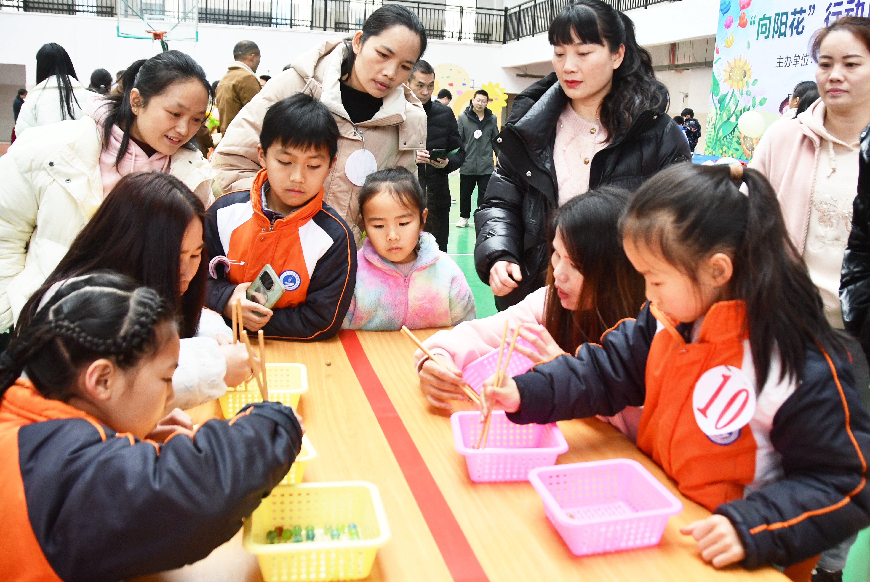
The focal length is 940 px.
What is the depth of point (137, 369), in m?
1.181
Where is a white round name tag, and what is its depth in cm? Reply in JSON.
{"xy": [723, 400], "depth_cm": 130.5}
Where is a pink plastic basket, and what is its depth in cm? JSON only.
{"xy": [604, 504], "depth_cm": 138.2}
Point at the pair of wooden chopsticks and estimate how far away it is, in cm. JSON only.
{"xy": [497, 382], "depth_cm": 143.9}
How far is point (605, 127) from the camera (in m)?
2.141
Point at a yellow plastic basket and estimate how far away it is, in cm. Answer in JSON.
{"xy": [277, 388], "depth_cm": 166.6}
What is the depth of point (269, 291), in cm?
196.4
